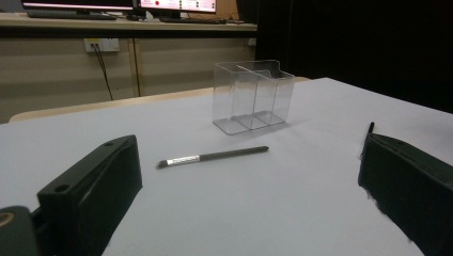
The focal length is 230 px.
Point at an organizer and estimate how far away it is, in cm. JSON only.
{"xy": [253, 86], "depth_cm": 34.5}
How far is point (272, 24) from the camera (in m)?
1.464
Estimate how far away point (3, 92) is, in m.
1.112
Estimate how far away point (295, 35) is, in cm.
149.4
